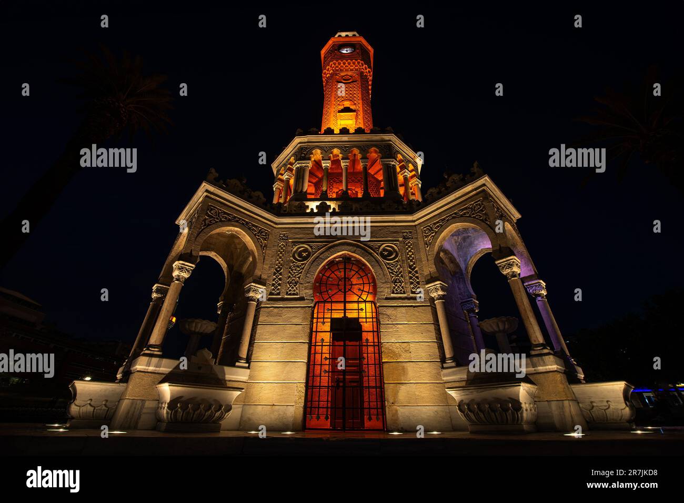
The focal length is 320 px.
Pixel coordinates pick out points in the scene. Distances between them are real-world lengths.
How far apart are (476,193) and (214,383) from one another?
10645 mm

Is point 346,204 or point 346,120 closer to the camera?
point 346,204

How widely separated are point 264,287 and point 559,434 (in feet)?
31.1

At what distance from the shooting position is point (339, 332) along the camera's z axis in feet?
43.3

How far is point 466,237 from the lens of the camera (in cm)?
1377

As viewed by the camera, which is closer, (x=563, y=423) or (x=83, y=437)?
(x=83, y=437)

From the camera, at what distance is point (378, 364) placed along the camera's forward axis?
1216cm

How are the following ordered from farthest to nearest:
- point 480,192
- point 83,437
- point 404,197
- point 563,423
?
1. point 404,197
2. point 480,192
3. point 563,423
4. point 83,437

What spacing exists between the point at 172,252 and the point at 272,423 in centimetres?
757

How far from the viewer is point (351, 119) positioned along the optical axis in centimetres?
2062

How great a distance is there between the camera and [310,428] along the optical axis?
11.9 metres

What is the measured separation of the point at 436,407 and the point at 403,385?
1128 mm

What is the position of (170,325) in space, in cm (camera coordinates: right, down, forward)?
(-573, 248, 1074)

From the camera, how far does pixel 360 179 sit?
1952cm

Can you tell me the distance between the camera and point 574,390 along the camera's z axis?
8836 millimetres

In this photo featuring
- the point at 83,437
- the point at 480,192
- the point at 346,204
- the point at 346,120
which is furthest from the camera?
the point at 346,120

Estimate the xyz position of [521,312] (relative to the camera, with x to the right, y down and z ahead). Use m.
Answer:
(5.58, 1.89, 9.99)

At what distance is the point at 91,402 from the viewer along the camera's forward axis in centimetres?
869

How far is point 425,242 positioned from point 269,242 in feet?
20.5

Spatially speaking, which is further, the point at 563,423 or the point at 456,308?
the point at 456,308

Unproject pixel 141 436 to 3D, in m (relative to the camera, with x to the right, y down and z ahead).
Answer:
(-2.95, 2.73, 4.75)

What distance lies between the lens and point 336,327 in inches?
529

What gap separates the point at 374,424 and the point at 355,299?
18.6ft
